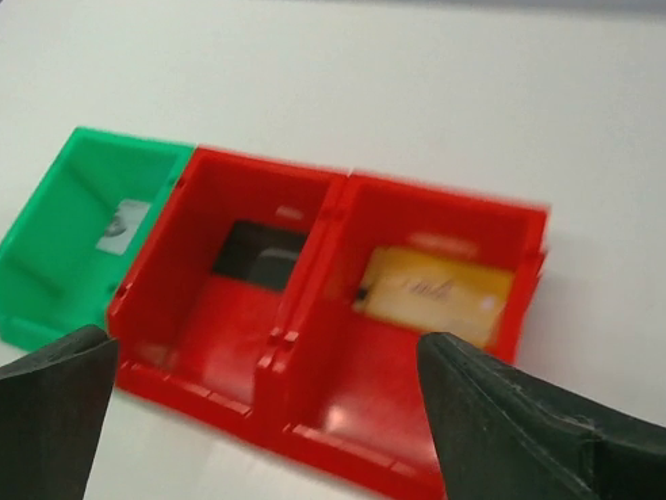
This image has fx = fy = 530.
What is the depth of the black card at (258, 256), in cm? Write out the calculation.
True size ~ 4.9 cm
Opposite edges: (250, 284), (267, 227)
Size in pixels = sqrt((267 - 250)**2 + (284 - 227)**2) = 59 px
Distance from the camera = focal length * true size / size in pixels = 530 * 4.9 / 59 = 44.0 cm
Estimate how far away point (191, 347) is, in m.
0.40
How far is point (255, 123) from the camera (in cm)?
49.7
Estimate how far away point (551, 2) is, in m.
0.47
